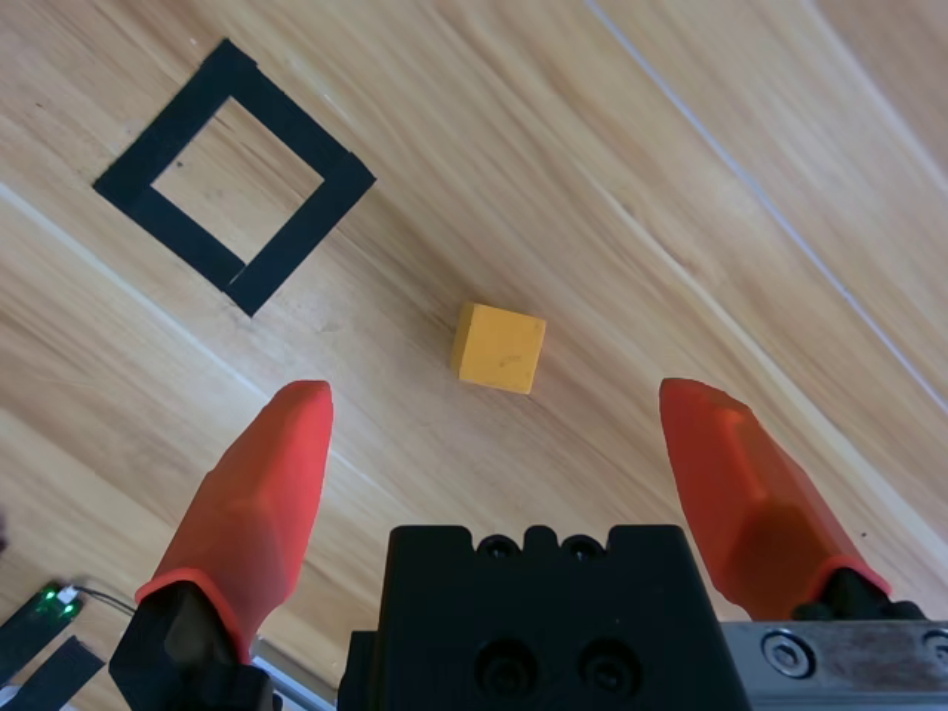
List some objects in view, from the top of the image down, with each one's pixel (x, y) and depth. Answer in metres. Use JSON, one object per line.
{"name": "black tape square", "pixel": [227, 71], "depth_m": 0.298}
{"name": "orange cube", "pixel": [493, 347], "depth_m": 0.301}

